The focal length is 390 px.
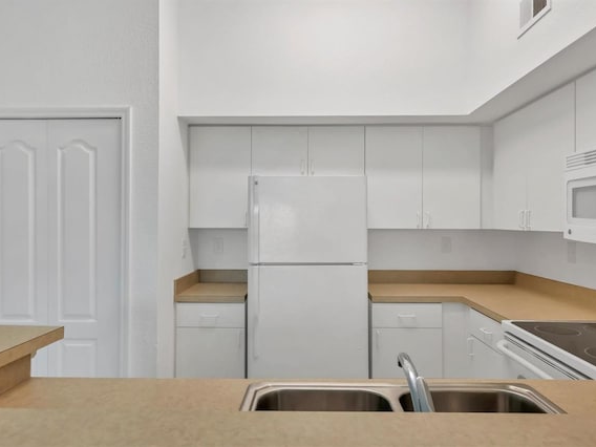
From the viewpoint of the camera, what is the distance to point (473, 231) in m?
3.19

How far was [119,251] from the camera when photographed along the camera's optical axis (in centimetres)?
235

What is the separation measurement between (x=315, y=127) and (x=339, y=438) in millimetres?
2686

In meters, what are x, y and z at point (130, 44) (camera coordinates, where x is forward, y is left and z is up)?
(2.34, 1.01, 1.08)

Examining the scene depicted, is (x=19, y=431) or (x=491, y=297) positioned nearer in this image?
(x=19, y=431)

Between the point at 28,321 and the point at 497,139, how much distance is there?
334 centimetres

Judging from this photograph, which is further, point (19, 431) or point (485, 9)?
point (485, 9)

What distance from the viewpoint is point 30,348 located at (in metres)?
1.11

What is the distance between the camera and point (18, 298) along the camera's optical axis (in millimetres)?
2374

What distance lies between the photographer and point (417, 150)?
2.95 meters

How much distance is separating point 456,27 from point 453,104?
0.54 metres

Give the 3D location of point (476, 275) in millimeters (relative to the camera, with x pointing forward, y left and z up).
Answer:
(3164, -1458, -423)

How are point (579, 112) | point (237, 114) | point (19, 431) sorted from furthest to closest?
point (237, 114), point (579, 112), point (19, 431)

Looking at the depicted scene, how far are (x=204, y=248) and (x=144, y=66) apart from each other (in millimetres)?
1427

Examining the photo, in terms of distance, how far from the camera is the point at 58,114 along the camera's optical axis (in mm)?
2340

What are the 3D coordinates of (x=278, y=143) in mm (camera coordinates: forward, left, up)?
(2950, 147, 609)

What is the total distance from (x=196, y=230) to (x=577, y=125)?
8.49ft

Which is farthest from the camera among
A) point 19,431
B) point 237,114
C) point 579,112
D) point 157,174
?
point 237,114

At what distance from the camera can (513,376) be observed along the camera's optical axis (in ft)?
6.10

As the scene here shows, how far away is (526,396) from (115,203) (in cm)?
223

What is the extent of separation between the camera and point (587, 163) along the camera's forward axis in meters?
1.66

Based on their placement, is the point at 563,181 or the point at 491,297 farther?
the point at 491,297

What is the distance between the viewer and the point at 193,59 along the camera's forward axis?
2.79 metres
